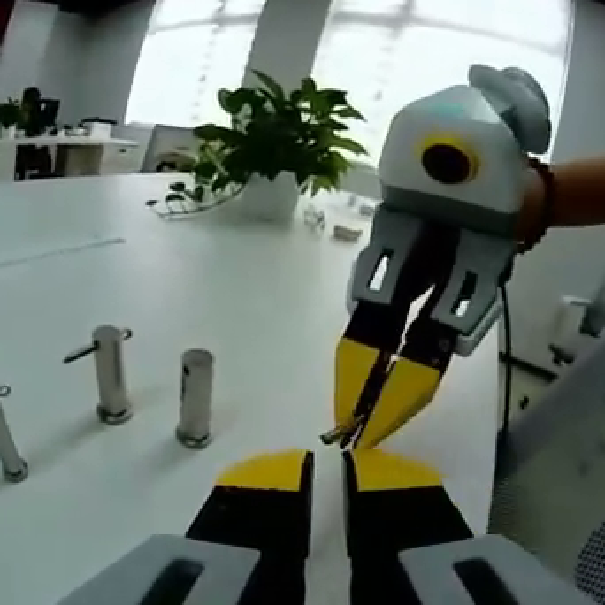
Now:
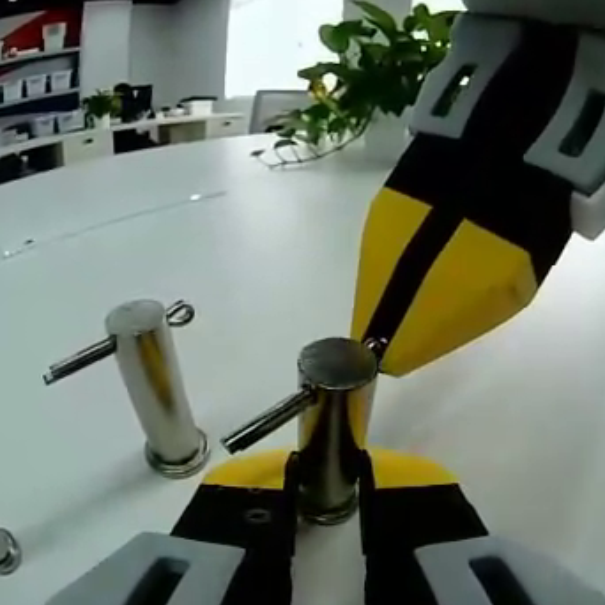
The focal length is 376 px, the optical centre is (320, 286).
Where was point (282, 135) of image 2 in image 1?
[172, 185]
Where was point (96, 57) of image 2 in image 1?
[13, 60]
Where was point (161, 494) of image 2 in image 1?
[109, 433]
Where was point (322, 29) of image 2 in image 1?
[221, 93]
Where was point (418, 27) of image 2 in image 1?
[303, 99]
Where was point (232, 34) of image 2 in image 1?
[143, 59]
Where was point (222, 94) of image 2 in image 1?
[121, 119]
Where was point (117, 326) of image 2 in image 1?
[100, 337]
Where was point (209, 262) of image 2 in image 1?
[119, 301]
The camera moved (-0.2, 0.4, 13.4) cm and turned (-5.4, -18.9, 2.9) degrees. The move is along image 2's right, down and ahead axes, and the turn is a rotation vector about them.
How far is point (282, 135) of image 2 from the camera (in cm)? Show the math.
Match in image 1: (172, 185)
Lens distortion: too large to triangulate
Estimated depth: about 64.6 cm
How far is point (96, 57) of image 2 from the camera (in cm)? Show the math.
Match in image 1: (13, 60)
Lens distortion: too large to triangulate
Estimated depth: about 356.5 cm
